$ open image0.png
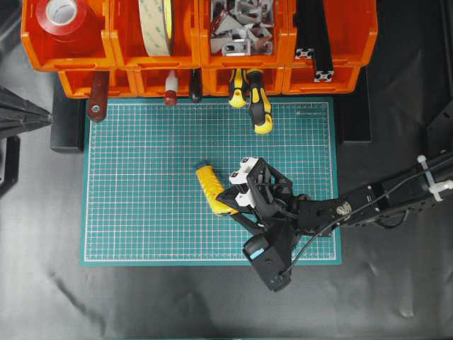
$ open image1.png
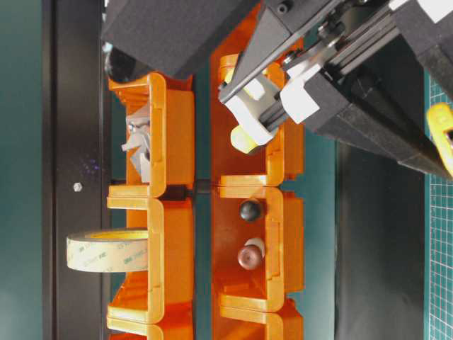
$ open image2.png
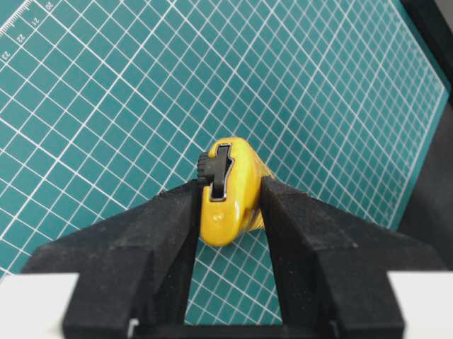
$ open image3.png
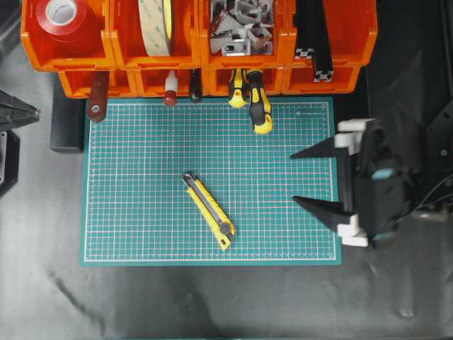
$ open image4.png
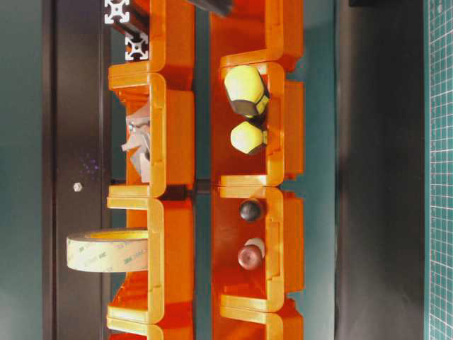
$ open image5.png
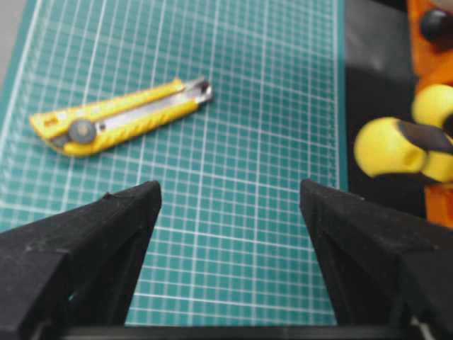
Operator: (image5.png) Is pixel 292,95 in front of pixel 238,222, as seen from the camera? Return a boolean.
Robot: False
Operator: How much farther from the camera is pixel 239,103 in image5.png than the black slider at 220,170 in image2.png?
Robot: 10.1 inches.
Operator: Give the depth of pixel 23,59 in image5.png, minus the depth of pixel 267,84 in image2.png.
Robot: 2.9 inches.
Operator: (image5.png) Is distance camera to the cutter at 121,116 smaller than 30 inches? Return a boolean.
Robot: True
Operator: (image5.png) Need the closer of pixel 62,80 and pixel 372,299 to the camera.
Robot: Pixel 372,299.
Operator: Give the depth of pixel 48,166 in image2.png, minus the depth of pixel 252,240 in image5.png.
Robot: -6.5 inches.
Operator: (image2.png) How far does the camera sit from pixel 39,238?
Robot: 7.6 inches.
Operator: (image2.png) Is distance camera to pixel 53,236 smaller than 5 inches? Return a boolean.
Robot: False
